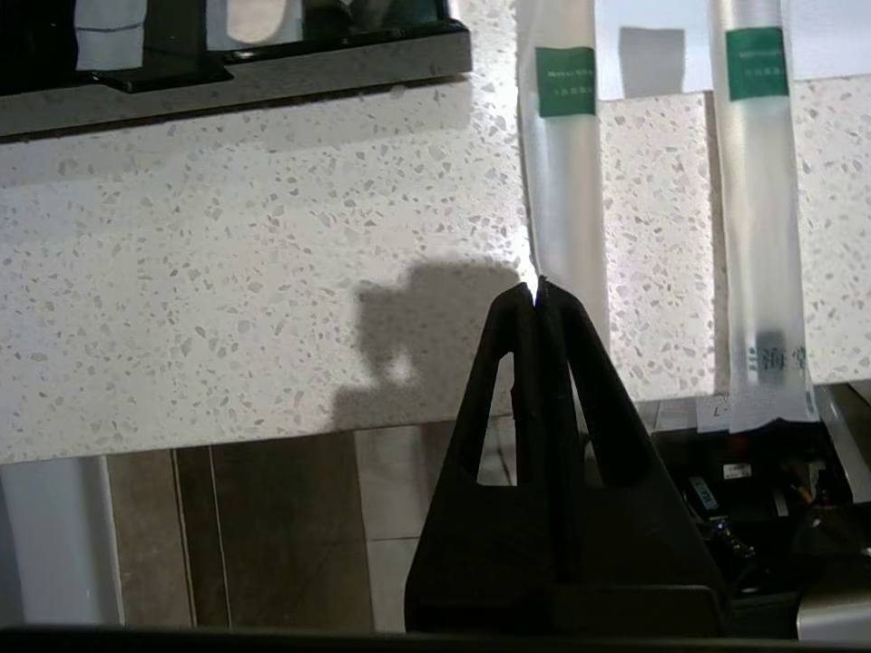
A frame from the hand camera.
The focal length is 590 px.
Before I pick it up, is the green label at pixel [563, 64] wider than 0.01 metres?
Yes.
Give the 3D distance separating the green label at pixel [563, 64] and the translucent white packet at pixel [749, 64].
0.07 metres.
